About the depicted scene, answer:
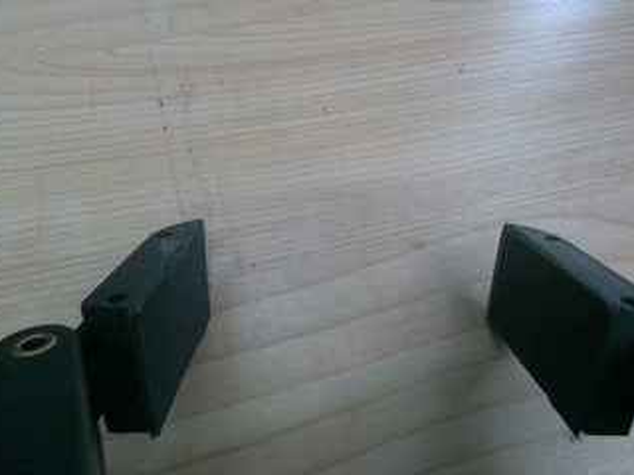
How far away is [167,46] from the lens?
146 millimetres

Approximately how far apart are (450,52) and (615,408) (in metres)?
0.12

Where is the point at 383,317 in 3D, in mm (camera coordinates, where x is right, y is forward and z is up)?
(16, 102, -19)

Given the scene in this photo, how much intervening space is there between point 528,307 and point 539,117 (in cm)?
8.1

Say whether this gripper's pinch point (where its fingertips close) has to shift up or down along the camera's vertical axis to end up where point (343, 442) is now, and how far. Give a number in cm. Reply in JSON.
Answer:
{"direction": "down", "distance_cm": 3.6}

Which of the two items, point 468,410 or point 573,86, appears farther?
point 573,86

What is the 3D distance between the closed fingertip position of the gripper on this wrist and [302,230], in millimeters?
15

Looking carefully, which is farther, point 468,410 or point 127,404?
point 468,410

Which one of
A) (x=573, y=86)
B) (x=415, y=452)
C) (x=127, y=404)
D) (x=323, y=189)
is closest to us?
(x=127, y=404)

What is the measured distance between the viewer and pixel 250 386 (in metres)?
0.09

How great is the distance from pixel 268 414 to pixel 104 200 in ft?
0.24

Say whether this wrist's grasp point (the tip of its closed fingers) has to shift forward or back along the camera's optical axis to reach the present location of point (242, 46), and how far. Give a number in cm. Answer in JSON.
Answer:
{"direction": "forward", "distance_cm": 3.4}

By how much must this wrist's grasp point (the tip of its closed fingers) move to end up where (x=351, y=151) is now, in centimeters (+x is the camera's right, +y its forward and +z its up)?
(0.2, 1.3, 3.2)

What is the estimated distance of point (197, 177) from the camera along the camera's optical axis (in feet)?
0.40

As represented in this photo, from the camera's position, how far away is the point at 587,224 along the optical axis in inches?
4.56

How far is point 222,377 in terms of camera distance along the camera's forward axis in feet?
0.31

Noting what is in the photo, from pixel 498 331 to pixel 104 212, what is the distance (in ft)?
0.34

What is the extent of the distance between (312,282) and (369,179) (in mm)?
35

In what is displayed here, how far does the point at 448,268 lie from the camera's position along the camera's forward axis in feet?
0.36

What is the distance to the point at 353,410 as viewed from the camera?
0.303 ft

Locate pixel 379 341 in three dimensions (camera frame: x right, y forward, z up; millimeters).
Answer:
(14, 100, -24)

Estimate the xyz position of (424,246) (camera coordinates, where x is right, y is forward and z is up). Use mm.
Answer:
(28, 112, -2)

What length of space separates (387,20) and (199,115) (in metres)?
0.08

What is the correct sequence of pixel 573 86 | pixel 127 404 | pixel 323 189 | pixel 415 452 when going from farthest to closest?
pixel 573 86 → pixel 323 189 → pixel 415 452 → pixel 127 404

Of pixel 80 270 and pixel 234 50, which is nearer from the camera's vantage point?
pixel 80 270

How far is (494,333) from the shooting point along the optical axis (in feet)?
0.33

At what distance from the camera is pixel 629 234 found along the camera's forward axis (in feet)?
0.38
